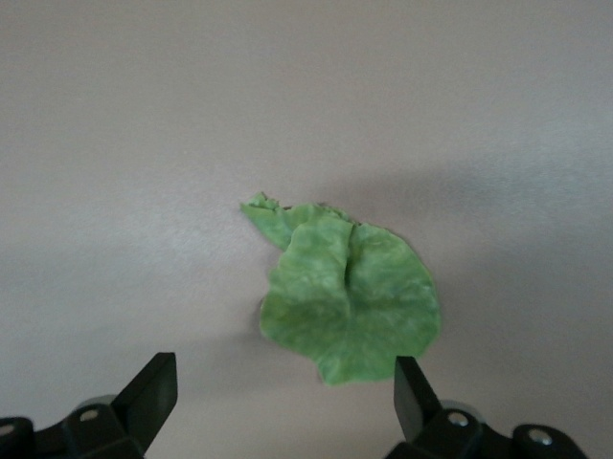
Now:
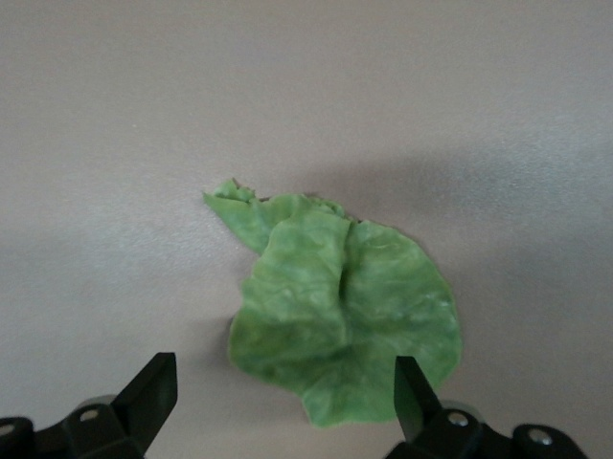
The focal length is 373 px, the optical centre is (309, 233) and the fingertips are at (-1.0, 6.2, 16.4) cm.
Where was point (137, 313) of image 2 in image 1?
[187, 297]
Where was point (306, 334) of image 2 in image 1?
[319, 310]
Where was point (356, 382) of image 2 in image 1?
[359, 348]
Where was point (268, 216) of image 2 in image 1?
[290, 221]
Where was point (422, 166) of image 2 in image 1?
[409, 181]
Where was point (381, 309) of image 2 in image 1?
[377, 291]
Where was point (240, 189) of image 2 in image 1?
[268, 200]
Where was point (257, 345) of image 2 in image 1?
[282, 320]
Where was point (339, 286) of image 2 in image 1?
[345, 273]
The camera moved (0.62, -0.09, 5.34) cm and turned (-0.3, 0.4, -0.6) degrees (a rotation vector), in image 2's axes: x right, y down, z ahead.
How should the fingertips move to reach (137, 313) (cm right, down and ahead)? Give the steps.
In image 1: (187, 297)
Lens distortion: small
Without the rotation = (187, 297) rotated by (0.3, -0.4, 0.6) degrees = (184, 294)
Shift in x = 184 − 137 = 47 px
Pixels from centre = 184 − 309 = -125 px
Depth = (focal length × move right − pixels from centre × move ahead) ÷ shift = (373 × 0.62 − (-125) × 5.34) ÷ 47 = (231.26 − (-667.5)) ÷ 47 = 898.76 ÷ 47 = 19.1 cm
Right of the camera = (x − centre x) × depth ÷ focal length = (137 − 309) × 19.1 ÷ 373 = -8.8 cm
Down from the camera = (y − centre y) × depth ÷ focal length = (313 − 233) × 19.1 ÷ 373 = 4.1 cm
From the fingertips = (right, down, depth) − fingertips = (-8.8, 4.1, 19.1) − (-1.0, 6.2, 16.4) = (-7.8, -2.1, 2.7) cm
Between the fingers? no
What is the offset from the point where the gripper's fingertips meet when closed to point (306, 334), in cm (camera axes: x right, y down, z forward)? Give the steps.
In image 1: (319, 310)
Lens distortion: small
Without the rotation = (319, 310) rotated by (0.3, -0.4, 0.6) degrees = (316, 308)
Shift in y = 308 − 334 = -26 px
Pixels from centre = 308 − 233 = 75 px
Depth = (focal length × move down − pixels from centre × move ahead) ÷ shift = (373 × (-0.09) − 75 × 5.34) ÷ (-26) = (-33.57 − 400.5) ÷ (-26) = -434.07 ÷ (-26) = 16.7 cm
Right of the camera = (x − centre x) × depth ÷ focal length = (306 − 309) × 16.7 ÷ 373 = -0.1 cm
Down from the camera = (y − centre y) × depth ÷ focal length = (334 − 233) × 16.7 ÷ 373 = 4.5 cm
From the fingertips = (right, down, depth) − fingertips = (-0.1, 4.5, 16.7) − (-1.0, 6.2, 16.4) = (0.9, -1.7, 0.3) cm
Between the fingers? maybe
